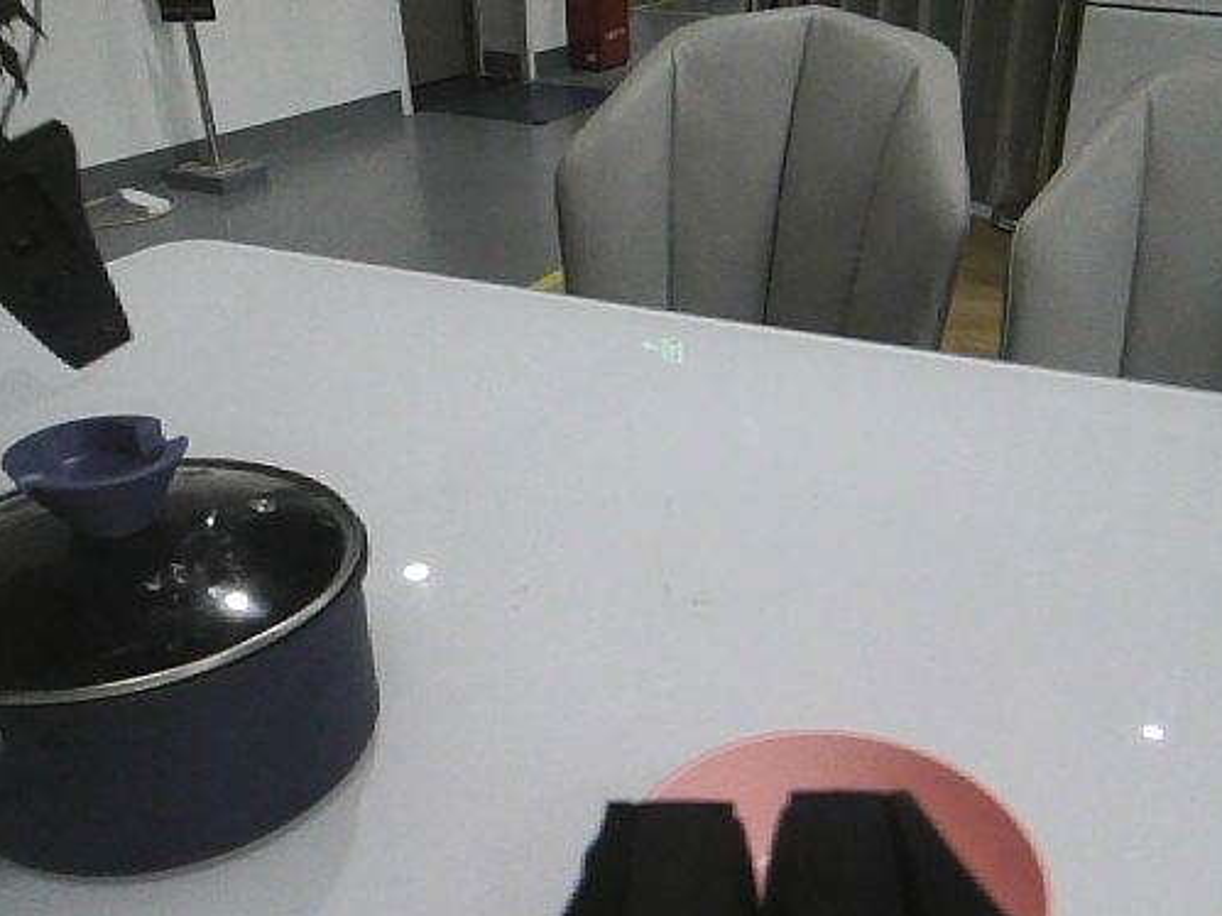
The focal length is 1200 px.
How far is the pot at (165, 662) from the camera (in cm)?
43.1
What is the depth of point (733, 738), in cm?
51.5
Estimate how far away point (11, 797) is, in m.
0.415
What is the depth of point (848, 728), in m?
0.522
